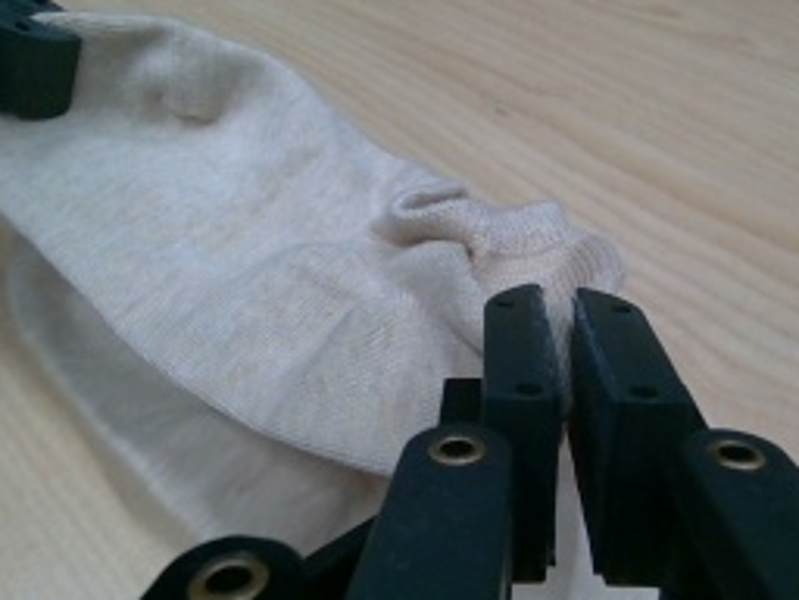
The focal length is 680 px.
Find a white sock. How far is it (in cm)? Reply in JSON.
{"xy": [279, 264], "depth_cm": 13.3}
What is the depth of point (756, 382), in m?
0.176
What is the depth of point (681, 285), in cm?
19.8
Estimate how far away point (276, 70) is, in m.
0.175
